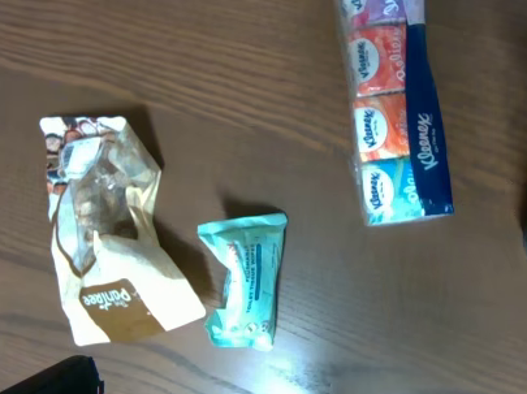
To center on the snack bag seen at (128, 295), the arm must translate left.
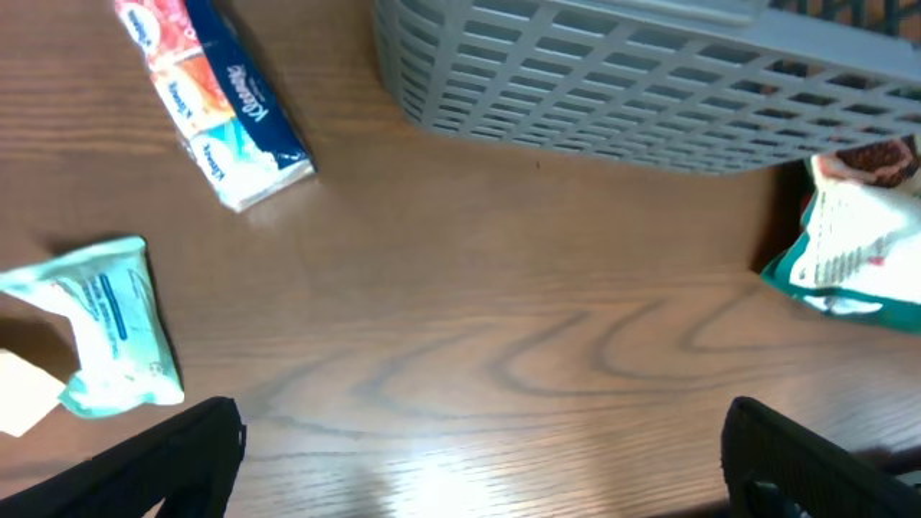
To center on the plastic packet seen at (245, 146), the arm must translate left.
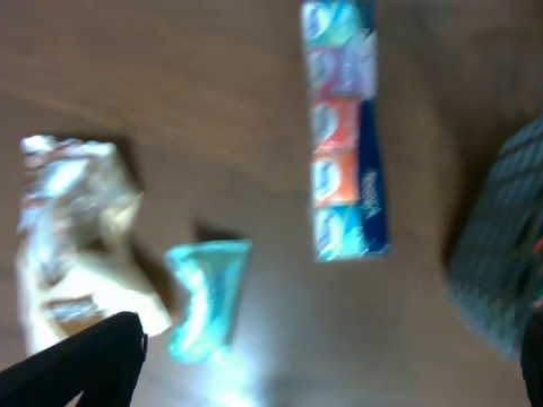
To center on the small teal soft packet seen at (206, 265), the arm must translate left.
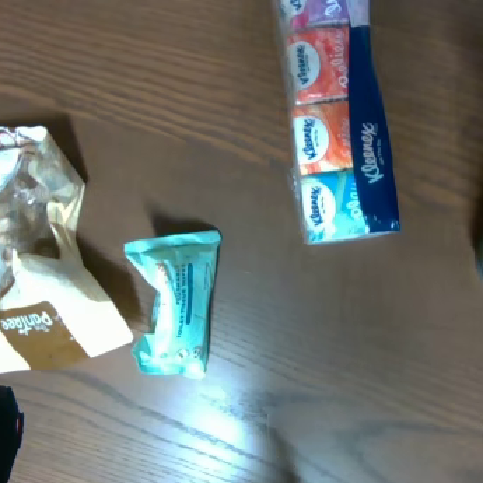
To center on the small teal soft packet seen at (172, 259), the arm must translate left.
